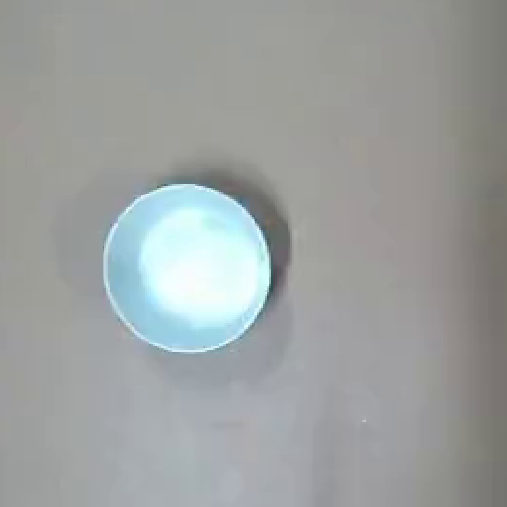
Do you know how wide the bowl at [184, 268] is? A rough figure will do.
Approximately 12 cm.
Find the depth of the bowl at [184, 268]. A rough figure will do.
Approximately 57 cm.
